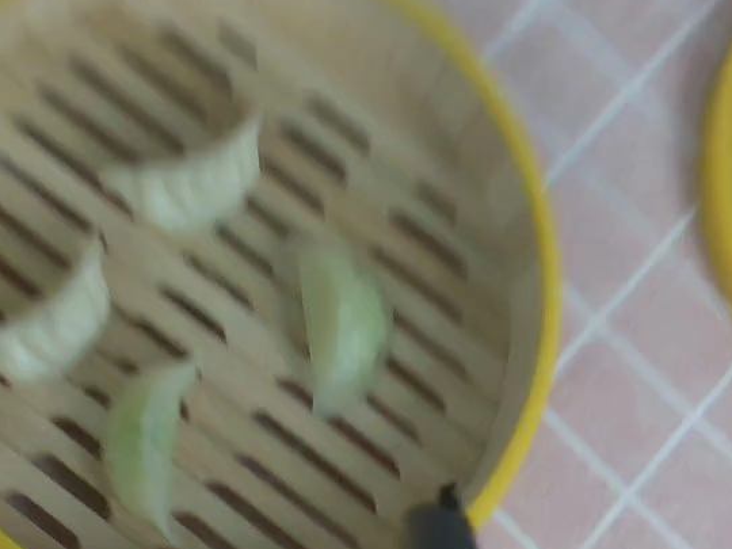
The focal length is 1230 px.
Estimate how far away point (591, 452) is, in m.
0.416
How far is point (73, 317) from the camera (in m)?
0.366
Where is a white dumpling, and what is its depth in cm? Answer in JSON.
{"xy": [190, 190], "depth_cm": 37.3}
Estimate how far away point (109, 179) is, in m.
0.372
